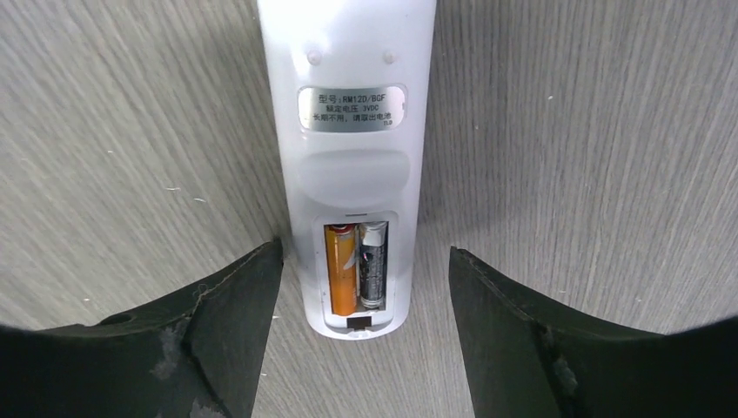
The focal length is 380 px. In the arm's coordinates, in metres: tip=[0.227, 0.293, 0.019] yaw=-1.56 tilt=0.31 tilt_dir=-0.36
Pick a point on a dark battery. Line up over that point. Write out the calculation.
Dark battery: pixel (372, 247)
Where the gripper would land: (363, 252)
Offset right in the picture ≈ 0.002 m
Offset up in the picture ≈ 0.018 m
Picture right, in the arm's axes = (cos(yaw), sin(yaw)) = (cos(-1.56), sin(-1.56)) = (0.011, -1.000)
Picture up, in the arm's axes = (-sin(yaw), cos(yaw)) = (1.000, 0.011)
Move = offset right × picture right + offset up × picture up = 0.002 × (0.011, -1.000) + 0.018 × (1.000, 0.011) = (0.018, -0.002) m
New position = tip + move = (0.227, 0.293) + (0.018, -0.002) = (0.245, 0.291) m
Distance to move = √(0.018² + (-0.002)²) = 0.018 m
Lined up before moving (within 0.02 m)? 0.018 < 0.02, so yes
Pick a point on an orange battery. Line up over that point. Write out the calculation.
Orange battery: pixel (339, 232)
Where the gripper would land: (363, 252)
Offset right in the picture ≈ -0.009 m
Offset up in the picture ≈ 0.025 m
Picture right, in the arm's axes = (cos(yaw), sin(yaw)) = (cos(-1.56), sin(-1.56)) = (0.011, -1.000)
Picture up, in the arm's axes = (-sin(yaw), cos(yaw)) = (1.000, 0.011)
Move = offset right × picture right + offset up × picture up = -0.009 × (0.011, -1.000) + 0.025 × (1.000, 0.011) = (0.025, 0.009) m
New position = tip + move = (0.227, 0.293) + (0.025, 0.009) = (0.252, 0.302) m
Distance to move = √(0.025² + 0.009²) = 0.027 m
Lined up before moving (within 0.02 m)? 0.027 ≥ 0.02, so no
